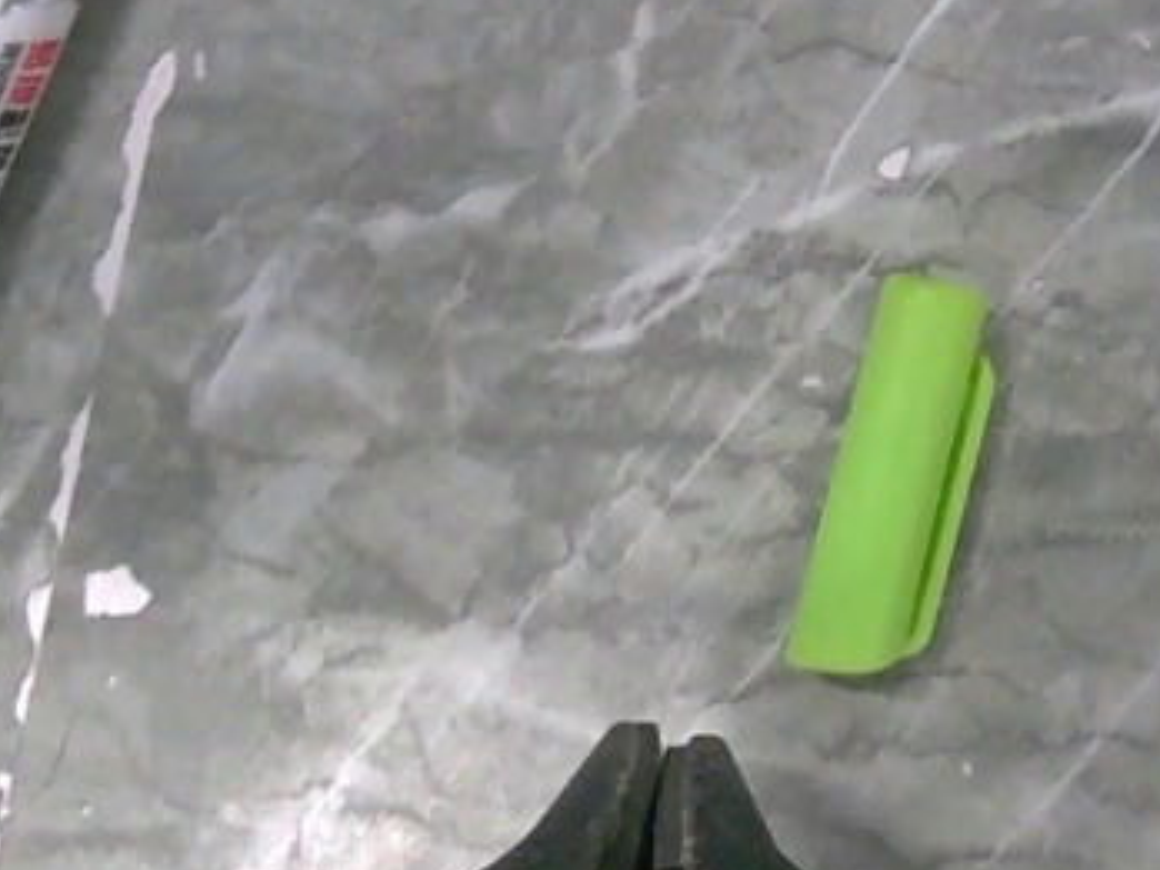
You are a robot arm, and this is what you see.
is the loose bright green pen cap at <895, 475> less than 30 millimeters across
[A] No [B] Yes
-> B
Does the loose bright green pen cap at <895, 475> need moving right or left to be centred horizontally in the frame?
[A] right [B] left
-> B
